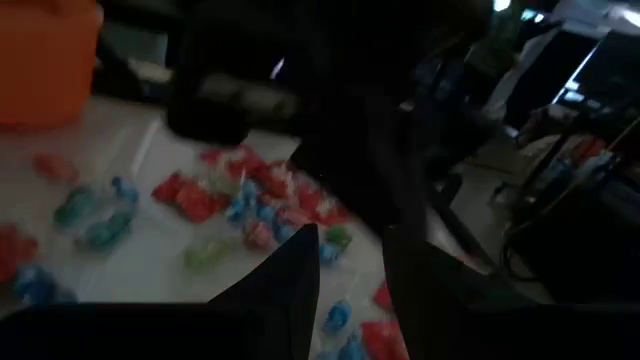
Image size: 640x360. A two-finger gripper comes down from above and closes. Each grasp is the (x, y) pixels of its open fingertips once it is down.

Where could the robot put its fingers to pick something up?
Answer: [[322, 309], [352, 325]]

